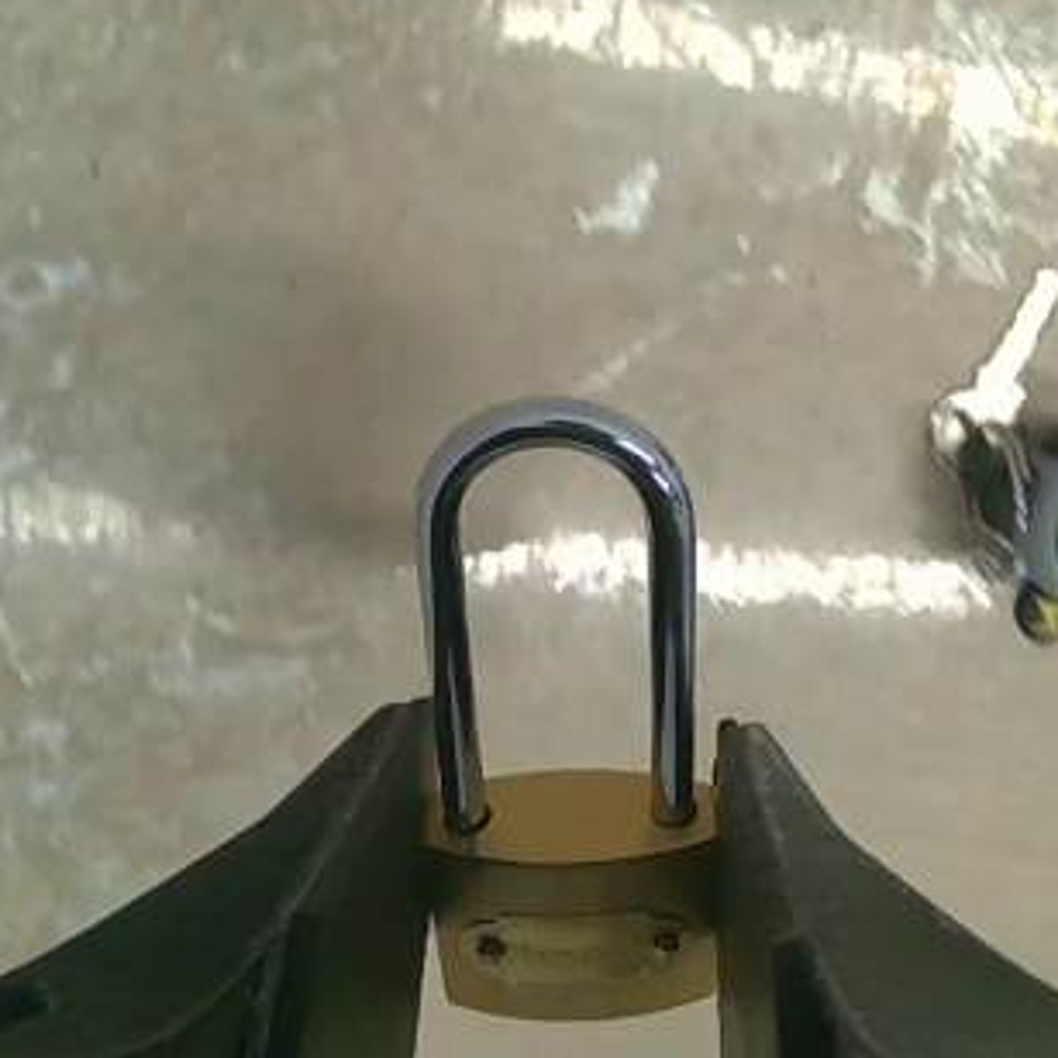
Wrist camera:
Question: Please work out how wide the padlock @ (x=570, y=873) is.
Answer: Roughly 24 mm

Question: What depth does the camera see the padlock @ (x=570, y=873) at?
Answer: Roughly 127 mm

